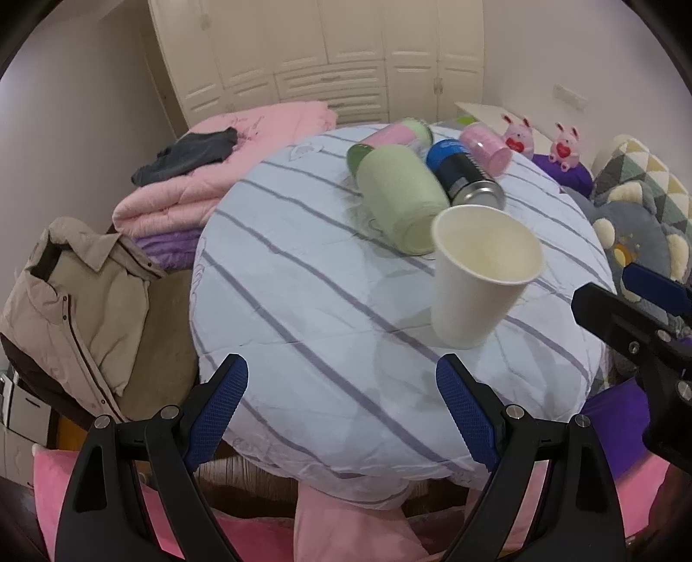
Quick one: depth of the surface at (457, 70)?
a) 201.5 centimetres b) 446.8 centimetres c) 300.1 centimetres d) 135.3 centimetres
d) 135.3 centimetres
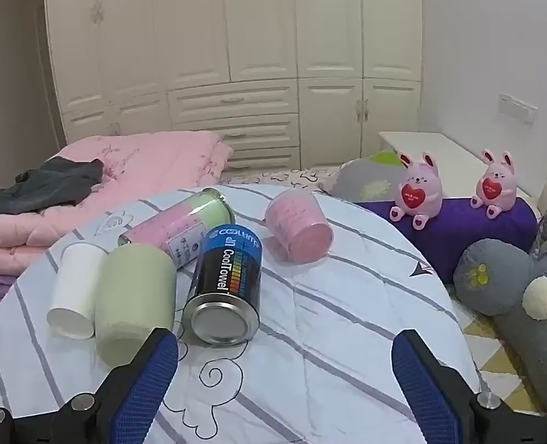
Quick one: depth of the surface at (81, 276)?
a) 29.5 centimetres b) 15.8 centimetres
a) 29.5 centimetres
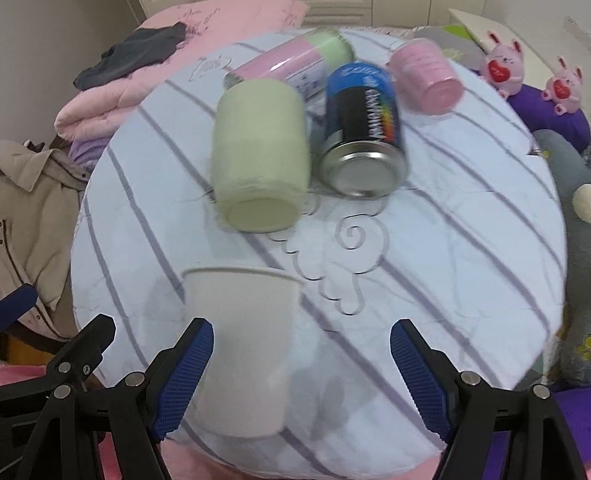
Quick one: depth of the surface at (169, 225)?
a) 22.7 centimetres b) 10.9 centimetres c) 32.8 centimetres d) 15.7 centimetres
a) 22.7 centimetres
